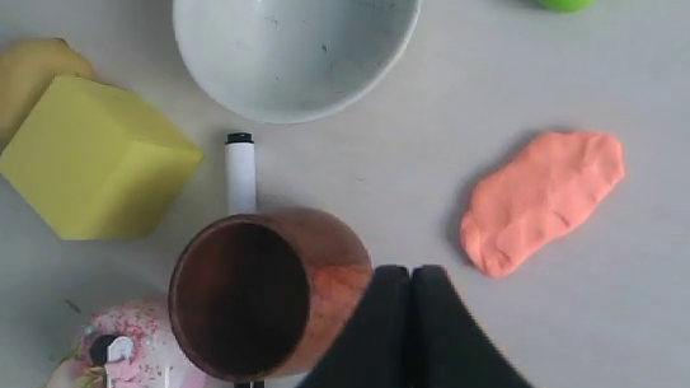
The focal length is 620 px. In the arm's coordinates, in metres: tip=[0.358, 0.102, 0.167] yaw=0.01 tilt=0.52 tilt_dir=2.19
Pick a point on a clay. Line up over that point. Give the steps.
Clay: pixel (535, 200)
Going straight down, the gripper lands at: (520, 235)
Error right in the picture ≈ 0.006 m
Error up in the picture ≈ 0.016 m
Picture right, in the arm's axes = (cos(yaw), sin(yaw)) = (cos(0.01), sin(0.01)) = (1.000, 0.010)
Picture up, in the arm's axes = (-sin(yaw), cos(yaw)) = (-0.010, 1.000)
Move = error right × picture right + error up × picture up = 0.006 × (1.000, 0.010) + 0.016 × (-0.010, 1.000) = (0.006, 0.016) m
Target = tip + move = (0.358, 0.102) + (0.006, 0.016) = (0.364, 0.118) m
Distance to move = √(0.006² + 0.016²) = 0.017 m
Already lined up (within 0.02 m)? 0.017 < 0.02, so yes
